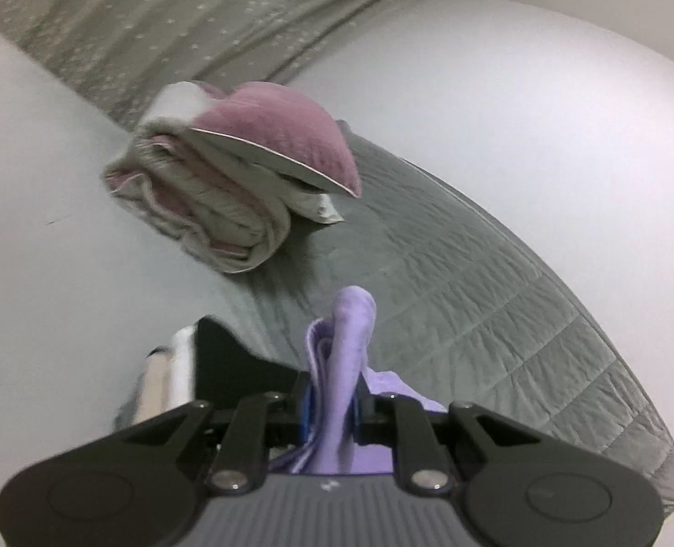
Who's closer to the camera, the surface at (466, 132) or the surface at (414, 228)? the surface at (414, 228)
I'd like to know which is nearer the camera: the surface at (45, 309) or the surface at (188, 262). the surface at (45, 309)
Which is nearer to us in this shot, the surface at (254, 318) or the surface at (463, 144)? the surface at (254, 318)
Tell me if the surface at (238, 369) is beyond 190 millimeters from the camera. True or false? true
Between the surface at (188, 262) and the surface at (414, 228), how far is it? ~574 millimeters
